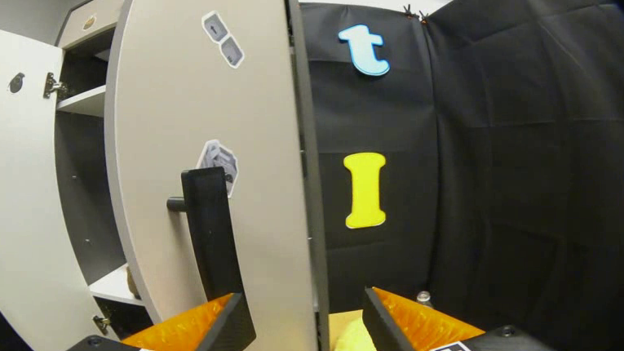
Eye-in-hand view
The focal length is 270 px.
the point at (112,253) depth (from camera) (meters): 0.491
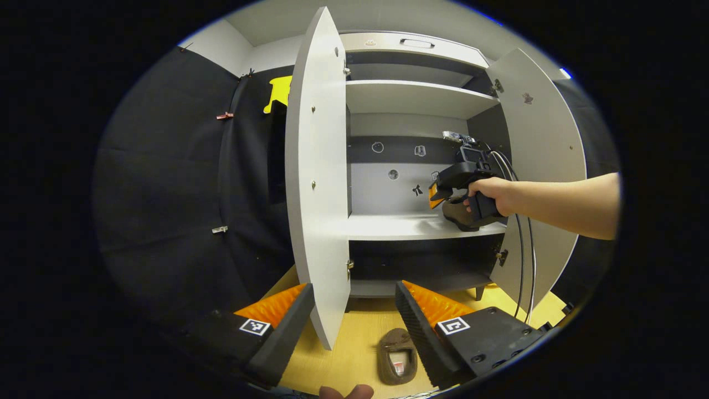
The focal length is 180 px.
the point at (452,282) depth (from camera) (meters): 0.427
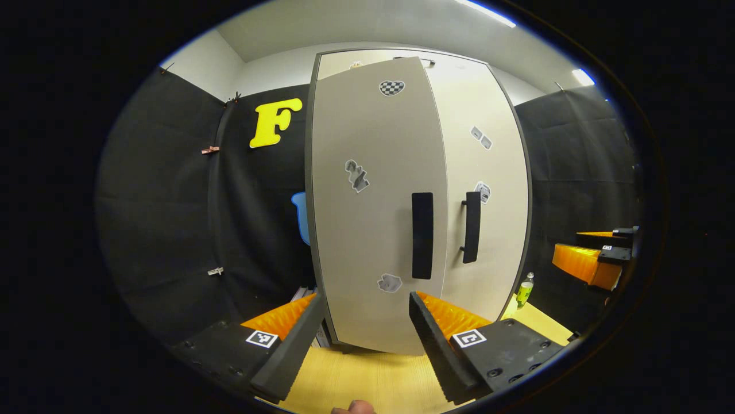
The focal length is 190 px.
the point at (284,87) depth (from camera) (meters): 0.853
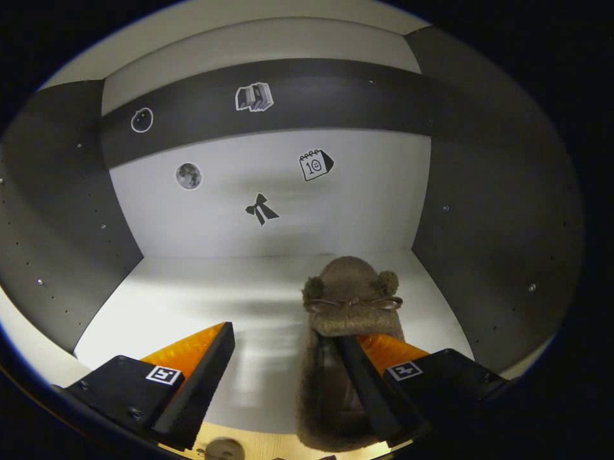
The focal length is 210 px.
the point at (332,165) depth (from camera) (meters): 0.251
